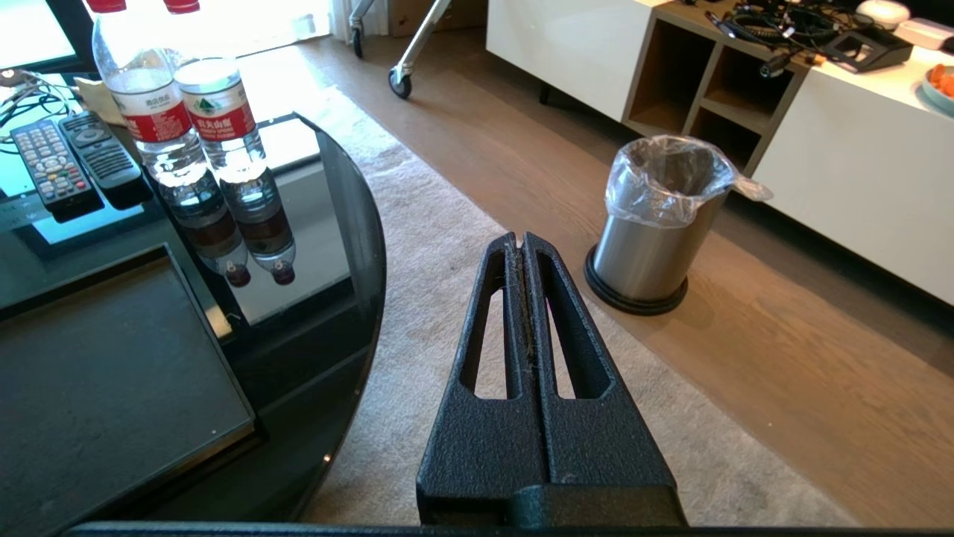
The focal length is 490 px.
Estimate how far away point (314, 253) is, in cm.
51.0
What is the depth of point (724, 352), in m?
0.980
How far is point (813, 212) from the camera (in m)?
1.057
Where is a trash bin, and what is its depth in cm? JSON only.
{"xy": [656, 224], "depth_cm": 82.2}
